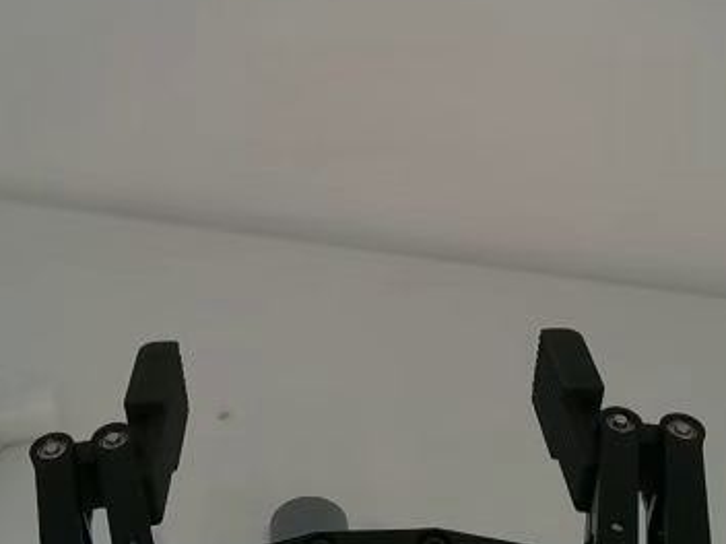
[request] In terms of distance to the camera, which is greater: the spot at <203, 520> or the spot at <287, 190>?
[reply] the spot at <287, 190>
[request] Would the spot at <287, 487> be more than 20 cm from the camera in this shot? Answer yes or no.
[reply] yes
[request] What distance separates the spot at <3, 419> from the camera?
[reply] approx. 31.5 cm
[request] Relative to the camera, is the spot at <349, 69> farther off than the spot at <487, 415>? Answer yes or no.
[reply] yes
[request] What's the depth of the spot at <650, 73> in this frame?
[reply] approx. 41.3 cm
